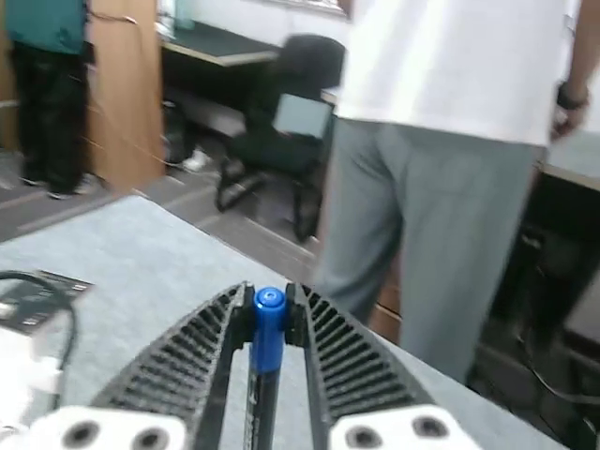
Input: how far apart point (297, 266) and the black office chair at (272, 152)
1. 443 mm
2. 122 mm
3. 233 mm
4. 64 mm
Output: 1
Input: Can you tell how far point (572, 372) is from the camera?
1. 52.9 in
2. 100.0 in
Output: 1
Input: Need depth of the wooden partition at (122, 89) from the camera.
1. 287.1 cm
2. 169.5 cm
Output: 2
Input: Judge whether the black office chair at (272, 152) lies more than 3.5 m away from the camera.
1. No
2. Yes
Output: 1
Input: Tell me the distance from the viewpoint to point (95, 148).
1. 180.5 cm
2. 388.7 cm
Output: 1
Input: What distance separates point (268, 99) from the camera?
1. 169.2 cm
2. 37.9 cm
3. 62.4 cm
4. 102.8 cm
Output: 1
